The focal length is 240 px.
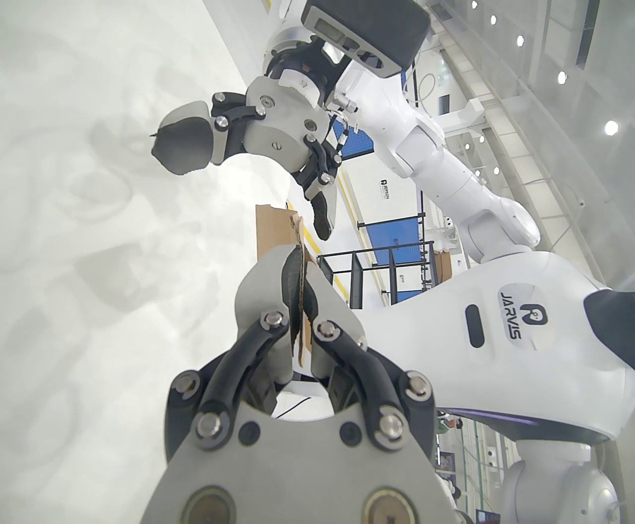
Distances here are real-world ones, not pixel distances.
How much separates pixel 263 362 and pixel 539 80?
5807 millimetres

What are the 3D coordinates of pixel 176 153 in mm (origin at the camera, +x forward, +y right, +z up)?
(172, -94, 83)

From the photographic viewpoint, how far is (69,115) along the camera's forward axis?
0.225 metres

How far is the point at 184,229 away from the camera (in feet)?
1.172

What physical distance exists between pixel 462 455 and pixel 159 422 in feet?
18.963

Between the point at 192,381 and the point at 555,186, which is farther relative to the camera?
the point at 555,186

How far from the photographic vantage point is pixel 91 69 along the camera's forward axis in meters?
0.243

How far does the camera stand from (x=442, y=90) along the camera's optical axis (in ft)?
15.329

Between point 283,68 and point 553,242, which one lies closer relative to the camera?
point 283,68

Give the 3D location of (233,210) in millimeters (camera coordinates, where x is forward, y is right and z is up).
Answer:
(475, -139, 112)

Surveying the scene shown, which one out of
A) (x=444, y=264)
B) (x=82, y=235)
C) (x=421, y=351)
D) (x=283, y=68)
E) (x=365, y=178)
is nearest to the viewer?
(x=283, y=68)

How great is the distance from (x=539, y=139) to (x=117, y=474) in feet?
19.489

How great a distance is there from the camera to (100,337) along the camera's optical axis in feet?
0.785

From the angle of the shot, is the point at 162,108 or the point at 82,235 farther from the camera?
the point at 162,108

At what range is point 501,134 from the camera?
4206mm

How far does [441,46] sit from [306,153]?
279.30 inches

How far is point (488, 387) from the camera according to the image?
330 millimetres

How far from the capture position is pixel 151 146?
0.314 metres

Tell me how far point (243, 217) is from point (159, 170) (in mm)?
194

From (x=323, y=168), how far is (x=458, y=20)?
24.400ft

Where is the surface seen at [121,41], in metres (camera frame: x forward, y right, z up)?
(0.275, -0.235, 0.289)

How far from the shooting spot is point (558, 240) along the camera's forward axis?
3584 millimetres

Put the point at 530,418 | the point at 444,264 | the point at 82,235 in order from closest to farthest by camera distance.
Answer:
the point at 82,235 → the point at 530,418 → the point at 444,264
